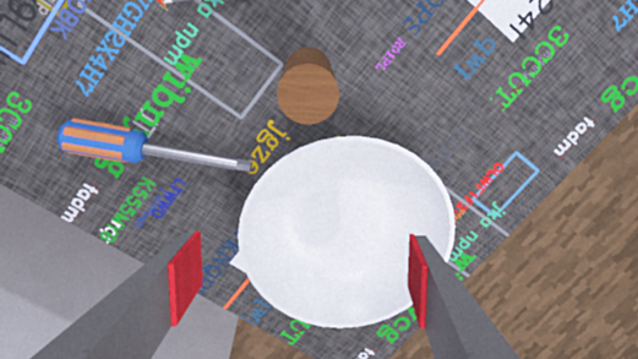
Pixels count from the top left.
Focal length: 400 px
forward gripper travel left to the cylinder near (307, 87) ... 8.8 cm
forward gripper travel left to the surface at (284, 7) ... 15.7 cm
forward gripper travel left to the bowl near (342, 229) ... 17.8 cm
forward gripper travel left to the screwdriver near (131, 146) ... 14.1 cm
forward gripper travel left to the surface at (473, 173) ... 18.4 cm
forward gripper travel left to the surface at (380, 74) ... 16.8 cm
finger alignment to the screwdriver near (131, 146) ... left: 12.3 cm / up: 0.4 cm
